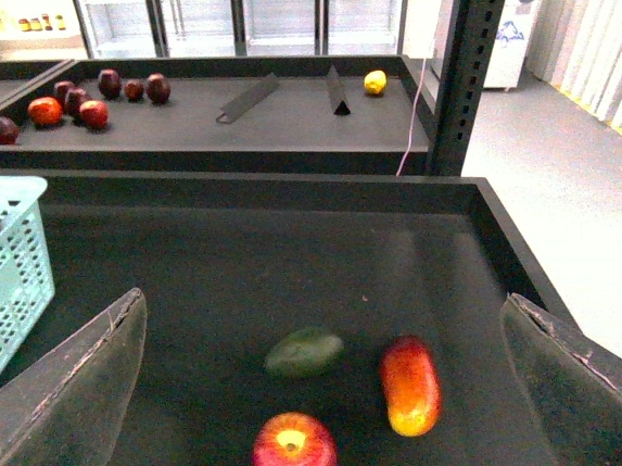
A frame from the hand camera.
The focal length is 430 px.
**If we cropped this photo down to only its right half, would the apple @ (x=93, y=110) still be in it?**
no

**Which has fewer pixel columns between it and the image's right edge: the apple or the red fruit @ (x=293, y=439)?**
the red fruit

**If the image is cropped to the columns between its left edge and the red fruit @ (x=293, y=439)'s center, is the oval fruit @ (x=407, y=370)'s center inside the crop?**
no

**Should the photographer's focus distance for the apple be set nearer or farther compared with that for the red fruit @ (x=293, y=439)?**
farther

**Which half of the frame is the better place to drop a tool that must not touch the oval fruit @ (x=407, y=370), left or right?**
left

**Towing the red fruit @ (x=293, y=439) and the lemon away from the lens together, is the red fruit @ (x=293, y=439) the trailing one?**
yes

